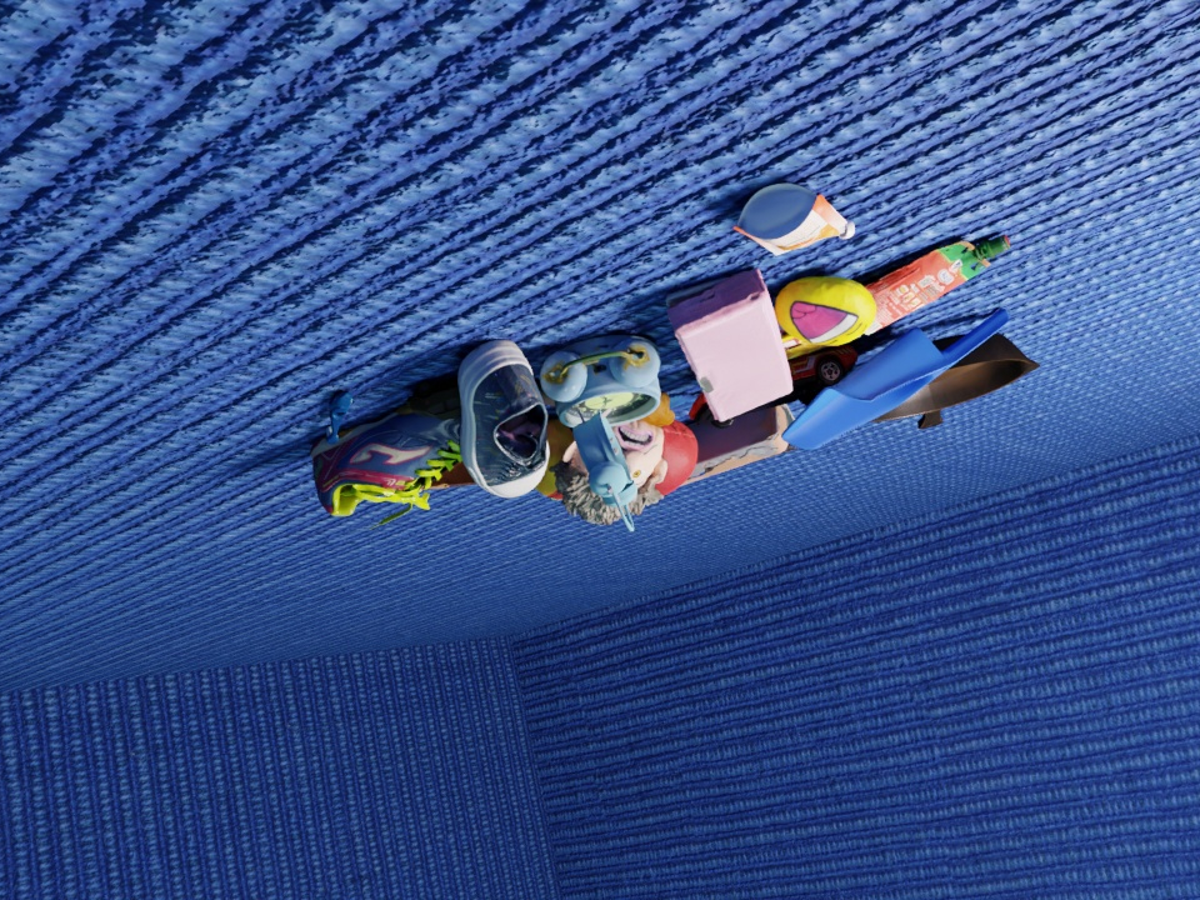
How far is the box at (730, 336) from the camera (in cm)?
108.9
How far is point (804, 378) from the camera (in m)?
1.240
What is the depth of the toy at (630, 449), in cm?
127.1
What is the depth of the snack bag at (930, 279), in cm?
107.4
